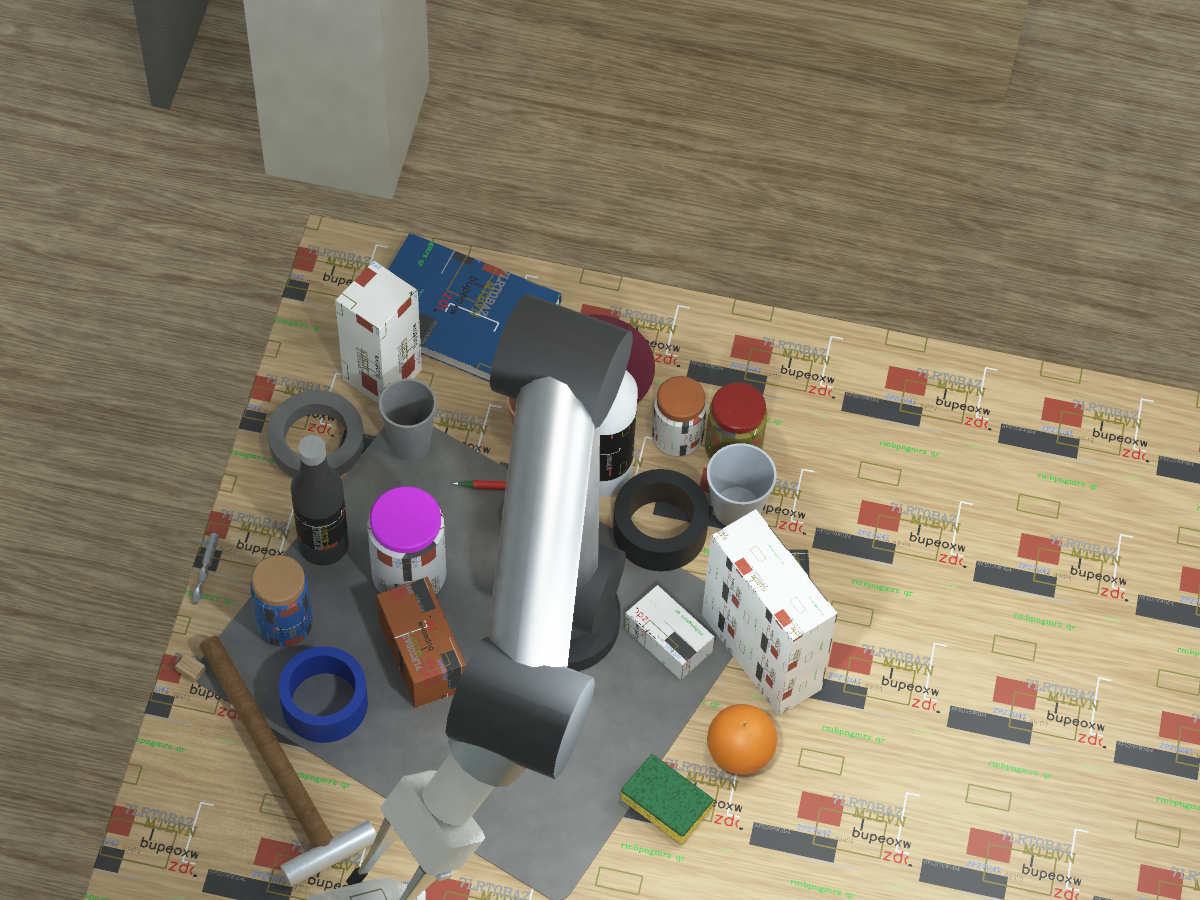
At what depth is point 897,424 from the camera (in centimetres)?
361.5

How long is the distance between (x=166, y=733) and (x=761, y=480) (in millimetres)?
761

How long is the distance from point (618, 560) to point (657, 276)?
1479 mm

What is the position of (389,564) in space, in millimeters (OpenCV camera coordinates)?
(-241, 131, 3387)

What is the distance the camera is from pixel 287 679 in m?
3.37

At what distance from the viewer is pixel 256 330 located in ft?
15.38

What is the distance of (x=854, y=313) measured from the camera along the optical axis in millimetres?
4730

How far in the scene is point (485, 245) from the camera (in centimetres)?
477.7

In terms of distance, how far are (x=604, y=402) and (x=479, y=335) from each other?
2.506 feet

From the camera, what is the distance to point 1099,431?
361.7 centimetres

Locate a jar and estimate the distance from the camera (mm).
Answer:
(736, 417), 3495 mm

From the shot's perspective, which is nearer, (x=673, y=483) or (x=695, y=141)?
(x=673, y=483)

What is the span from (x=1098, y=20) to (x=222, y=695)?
2.31m

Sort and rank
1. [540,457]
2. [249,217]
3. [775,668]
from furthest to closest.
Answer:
[249,217], [775,668], [540,457]

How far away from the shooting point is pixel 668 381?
11.566ft

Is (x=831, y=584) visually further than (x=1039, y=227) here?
No

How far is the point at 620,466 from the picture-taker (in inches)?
137.89

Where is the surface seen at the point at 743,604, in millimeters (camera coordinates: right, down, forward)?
(162, 174, 3326)
